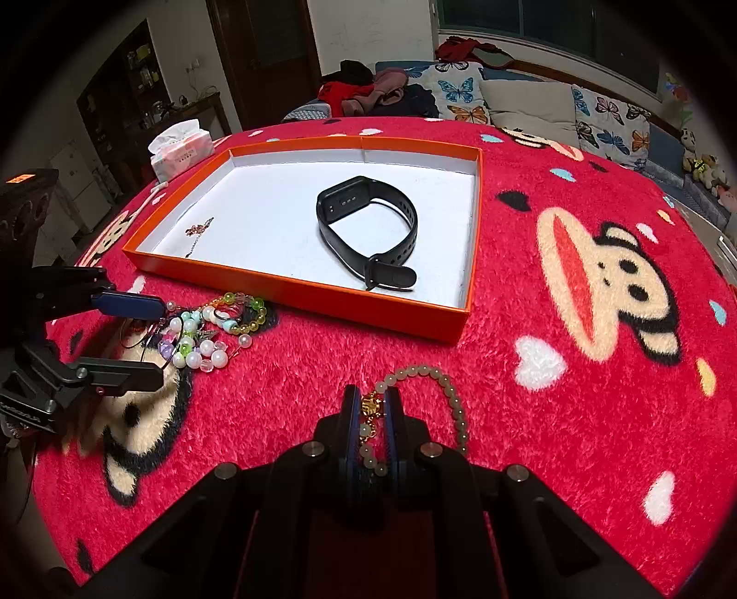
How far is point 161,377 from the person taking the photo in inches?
4.86

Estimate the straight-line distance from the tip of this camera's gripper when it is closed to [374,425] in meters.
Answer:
0.014

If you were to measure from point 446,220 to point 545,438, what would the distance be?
0.158m

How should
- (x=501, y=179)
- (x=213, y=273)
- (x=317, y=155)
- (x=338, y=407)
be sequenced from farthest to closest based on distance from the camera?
(x=317, y=155)
(x=501, y=179)
(x=213, y=273)
(x=338, y=407)

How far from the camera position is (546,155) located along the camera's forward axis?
264 mm

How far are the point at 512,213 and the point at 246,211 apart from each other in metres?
0.235

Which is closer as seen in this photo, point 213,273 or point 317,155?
point 213,273

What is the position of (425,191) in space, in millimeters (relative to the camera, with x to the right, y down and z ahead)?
(47, -106, 218)

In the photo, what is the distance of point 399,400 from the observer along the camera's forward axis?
0.362 ft

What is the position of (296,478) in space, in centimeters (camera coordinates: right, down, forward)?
(-2.0, 4.3, 6.6)

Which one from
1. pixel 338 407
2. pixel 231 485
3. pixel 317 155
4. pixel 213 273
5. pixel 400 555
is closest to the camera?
pixel 231 485

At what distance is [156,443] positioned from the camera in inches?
4.59

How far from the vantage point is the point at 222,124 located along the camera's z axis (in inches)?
73.23

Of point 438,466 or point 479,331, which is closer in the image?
point 438,466

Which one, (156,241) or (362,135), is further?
(362,135)

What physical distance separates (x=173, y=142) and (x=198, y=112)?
6.796ft

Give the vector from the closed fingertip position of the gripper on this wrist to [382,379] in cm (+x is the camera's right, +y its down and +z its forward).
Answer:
(0.5, -0.7, 0.6)

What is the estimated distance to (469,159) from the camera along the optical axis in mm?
220

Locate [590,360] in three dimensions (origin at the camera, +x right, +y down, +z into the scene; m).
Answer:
(0.124, 0.023, 0.122)

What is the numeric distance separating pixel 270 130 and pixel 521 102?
1467mm

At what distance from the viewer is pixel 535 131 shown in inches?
42.43

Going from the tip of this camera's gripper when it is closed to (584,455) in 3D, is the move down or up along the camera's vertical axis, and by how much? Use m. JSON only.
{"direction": "down", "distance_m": 0.029}

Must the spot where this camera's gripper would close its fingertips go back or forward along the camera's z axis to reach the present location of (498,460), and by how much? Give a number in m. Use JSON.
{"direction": "back", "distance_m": 0.025}

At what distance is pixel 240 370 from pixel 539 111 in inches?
70.81

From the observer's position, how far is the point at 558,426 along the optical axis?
107 millimetres

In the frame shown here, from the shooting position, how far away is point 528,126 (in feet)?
3.554

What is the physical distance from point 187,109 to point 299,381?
8.320 feet
